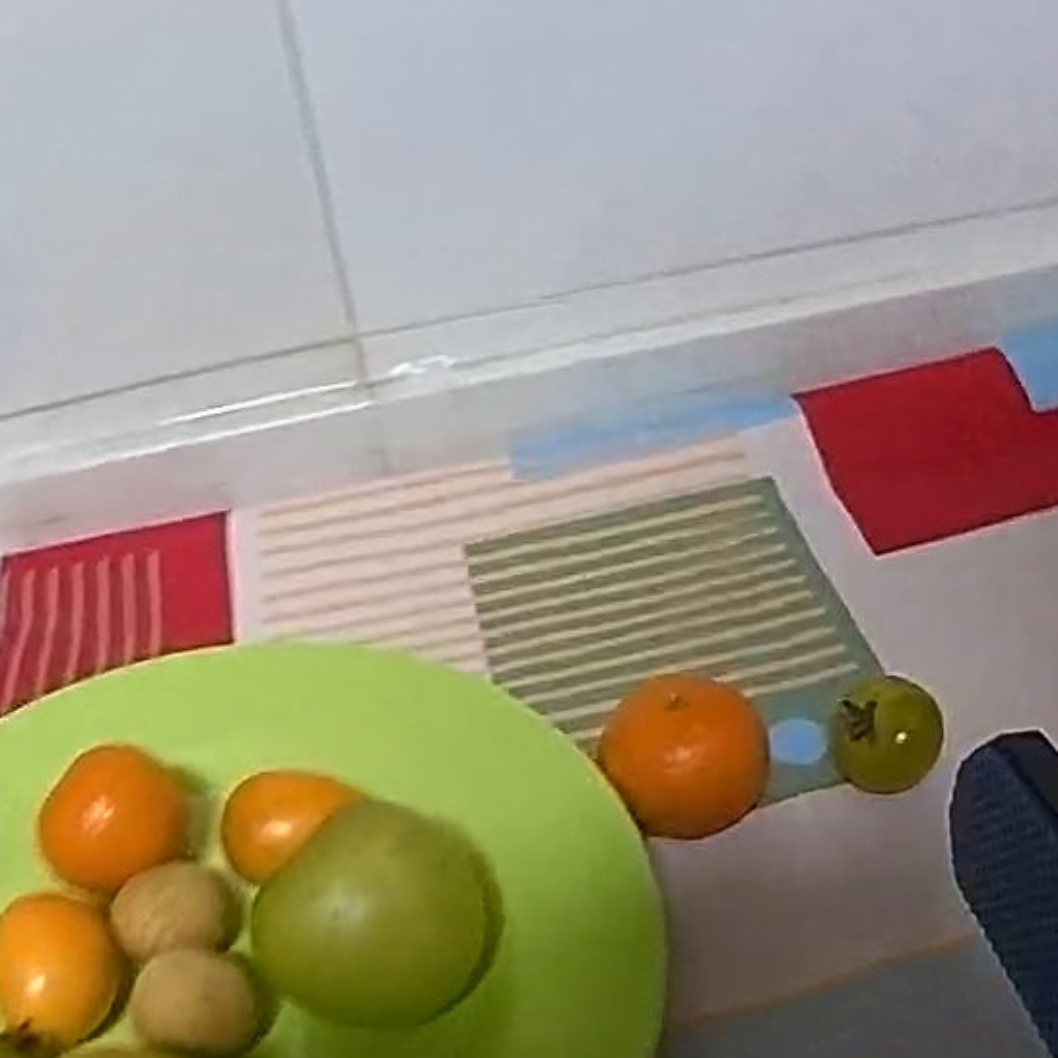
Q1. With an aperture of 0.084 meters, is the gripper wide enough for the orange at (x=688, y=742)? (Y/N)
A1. Y.

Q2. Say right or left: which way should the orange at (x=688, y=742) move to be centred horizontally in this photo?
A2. Left.

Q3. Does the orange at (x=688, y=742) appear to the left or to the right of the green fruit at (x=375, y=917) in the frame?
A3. Right.

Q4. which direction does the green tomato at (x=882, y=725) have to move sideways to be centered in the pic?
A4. Left.

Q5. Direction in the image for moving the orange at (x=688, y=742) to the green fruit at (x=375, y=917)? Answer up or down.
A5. Down.

